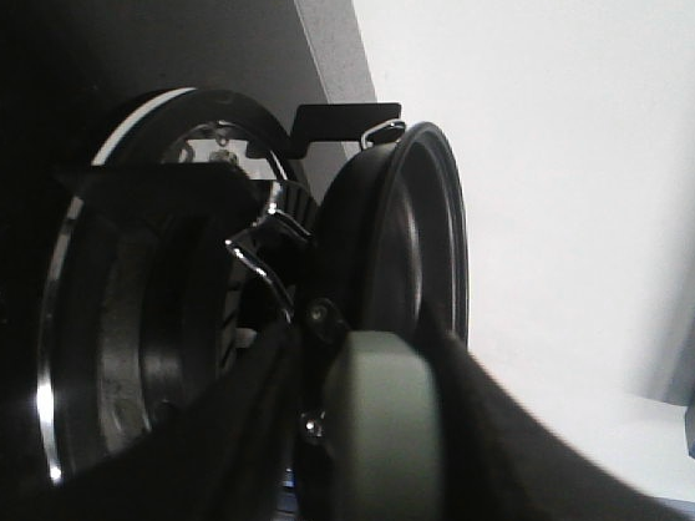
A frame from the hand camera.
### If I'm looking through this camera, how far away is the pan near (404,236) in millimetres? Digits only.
255

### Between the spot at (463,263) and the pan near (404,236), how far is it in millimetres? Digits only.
45

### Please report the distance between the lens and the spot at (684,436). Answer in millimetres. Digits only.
838

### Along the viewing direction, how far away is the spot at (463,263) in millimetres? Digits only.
286

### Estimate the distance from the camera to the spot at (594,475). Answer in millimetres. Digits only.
72

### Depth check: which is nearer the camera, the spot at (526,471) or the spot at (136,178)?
spot at (526,471)

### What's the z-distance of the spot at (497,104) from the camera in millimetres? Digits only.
447

